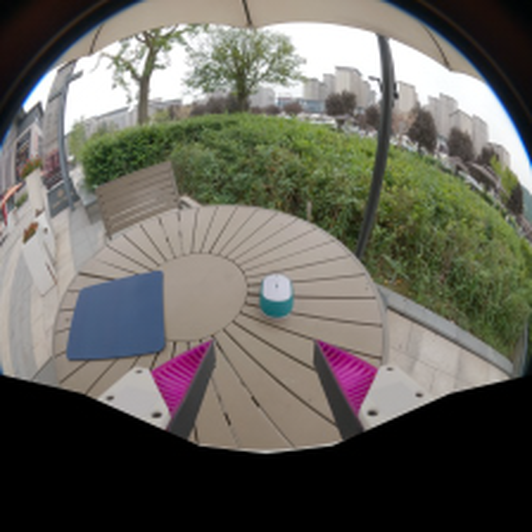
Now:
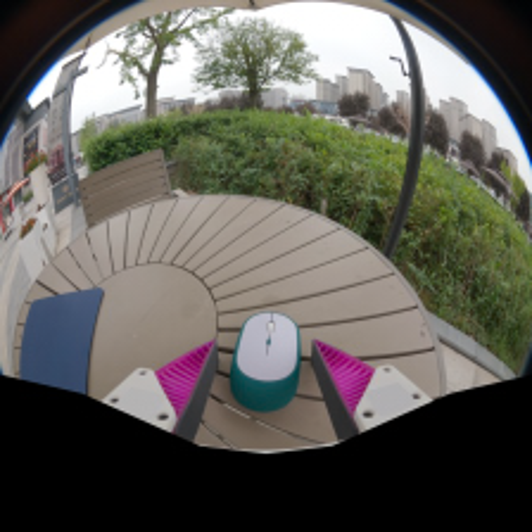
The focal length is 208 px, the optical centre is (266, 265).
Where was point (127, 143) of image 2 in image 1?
[122, 148]
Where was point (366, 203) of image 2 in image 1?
[346, 204]
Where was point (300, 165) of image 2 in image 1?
[287, 170]
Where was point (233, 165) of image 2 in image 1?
[226, 170]
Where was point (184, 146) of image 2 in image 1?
[178, 151]
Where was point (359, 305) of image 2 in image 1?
[326, 272]
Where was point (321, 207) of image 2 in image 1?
[307, 208]
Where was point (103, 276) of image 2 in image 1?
[157, 263]
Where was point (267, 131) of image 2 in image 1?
[256, 138]
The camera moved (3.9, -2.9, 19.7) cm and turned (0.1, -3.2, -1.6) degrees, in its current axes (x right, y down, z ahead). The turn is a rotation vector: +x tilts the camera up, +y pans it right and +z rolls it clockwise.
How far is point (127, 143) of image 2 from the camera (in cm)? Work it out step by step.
Match in image 1: (122, 148)
Lens distortion: too large to triangulate
Depth by eye ≈ 211.4 cm
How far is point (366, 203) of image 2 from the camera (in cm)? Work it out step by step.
Match in image 1: (346, 204)
Lens distortion: too large to triangulate
Depth by eye ≈ 120.7 cm
